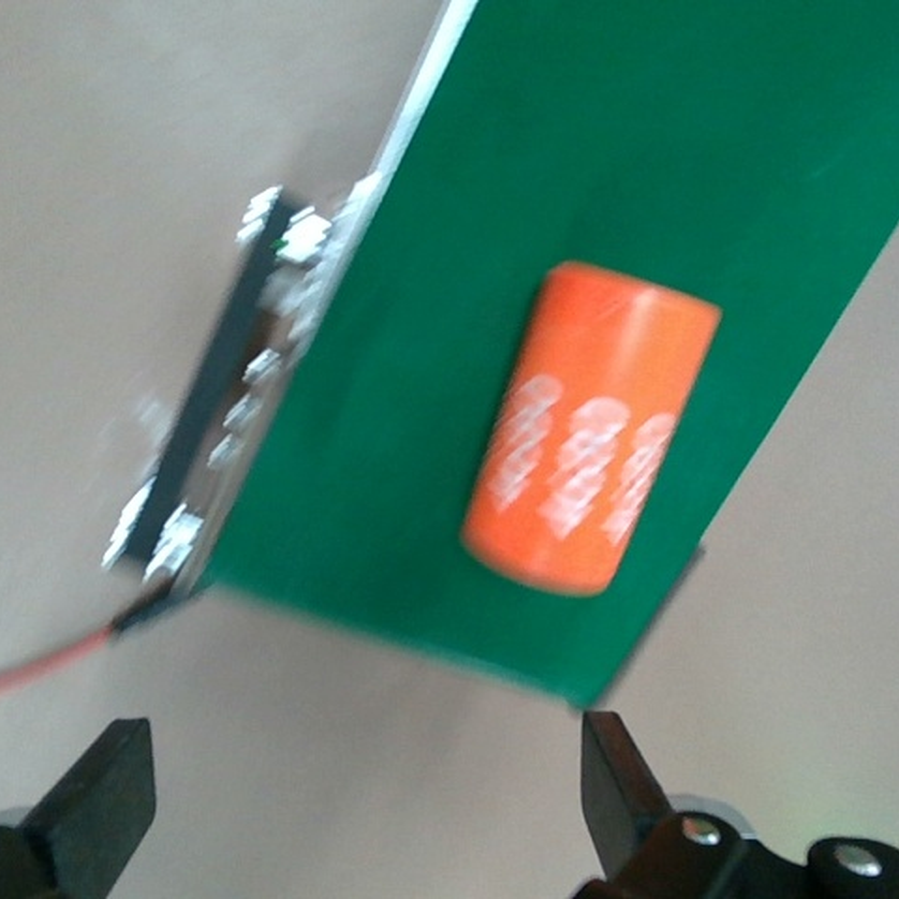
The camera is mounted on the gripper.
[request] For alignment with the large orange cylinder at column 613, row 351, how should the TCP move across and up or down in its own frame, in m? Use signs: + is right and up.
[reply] [0.06, 0.09]
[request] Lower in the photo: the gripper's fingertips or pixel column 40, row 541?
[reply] the gripper's fingertips
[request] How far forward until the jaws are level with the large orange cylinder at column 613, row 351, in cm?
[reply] 4
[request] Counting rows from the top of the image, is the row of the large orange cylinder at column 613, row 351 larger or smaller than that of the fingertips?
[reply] smaller
